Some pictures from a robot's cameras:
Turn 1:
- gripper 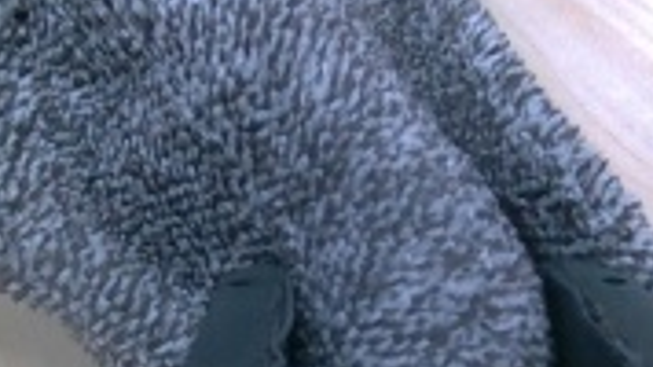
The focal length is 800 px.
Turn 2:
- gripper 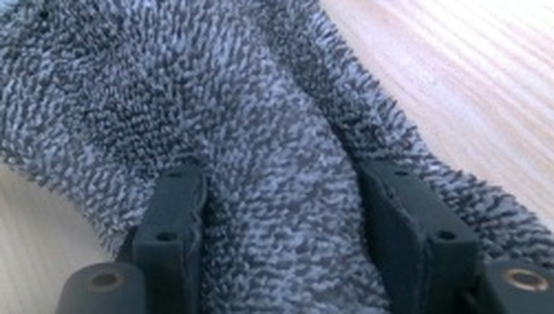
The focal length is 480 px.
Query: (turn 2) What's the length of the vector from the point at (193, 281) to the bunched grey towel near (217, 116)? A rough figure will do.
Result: around 4 cm
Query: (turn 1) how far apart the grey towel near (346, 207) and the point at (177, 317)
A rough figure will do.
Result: around 3 cm
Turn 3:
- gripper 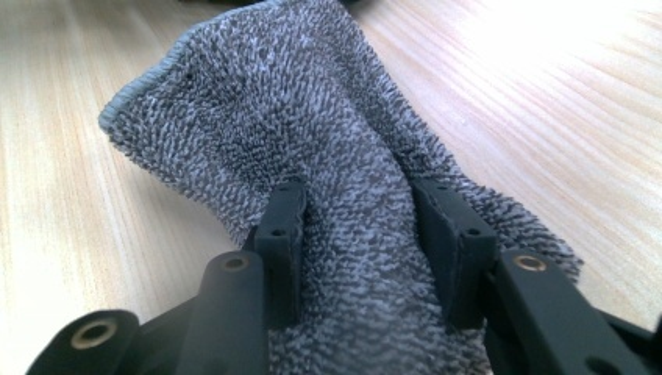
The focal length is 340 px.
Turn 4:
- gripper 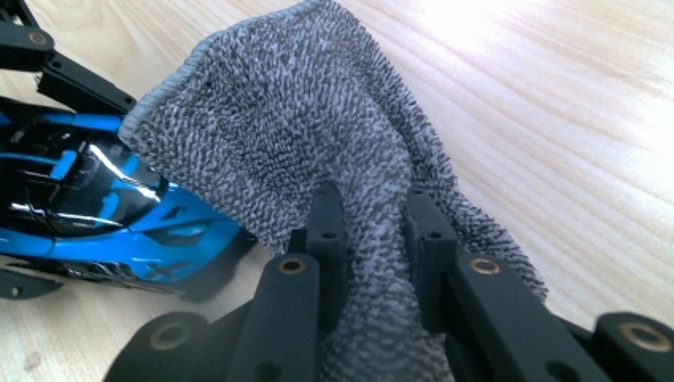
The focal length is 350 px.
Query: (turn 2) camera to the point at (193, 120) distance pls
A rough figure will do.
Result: around 10 cm
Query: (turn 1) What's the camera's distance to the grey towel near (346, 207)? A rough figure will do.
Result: around 11 cm
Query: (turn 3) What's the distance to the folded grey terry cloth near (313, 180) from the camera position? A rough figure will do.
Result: around 10 cm
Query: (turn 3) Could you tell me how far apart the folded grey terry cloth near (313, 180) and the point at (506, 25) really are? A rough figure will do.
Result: around 15 cm
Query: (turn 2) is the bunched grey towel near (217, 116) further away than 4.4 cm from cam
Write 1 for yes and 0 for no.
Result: 1
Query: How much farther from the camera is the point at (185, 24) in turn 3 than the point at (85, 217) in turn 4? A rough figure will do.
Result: 8 cm
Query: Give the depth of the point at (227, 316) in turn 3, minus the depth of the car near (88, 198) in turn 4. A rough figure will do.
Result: -7 cm
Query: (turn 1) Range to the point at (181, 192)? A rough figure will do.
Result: around 11 cm
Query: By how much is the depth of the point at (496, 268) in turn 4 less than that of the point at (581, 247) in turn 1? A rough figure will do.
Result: 4 cm
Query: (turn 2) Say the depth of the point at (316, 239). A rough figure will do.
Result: around 9 cm
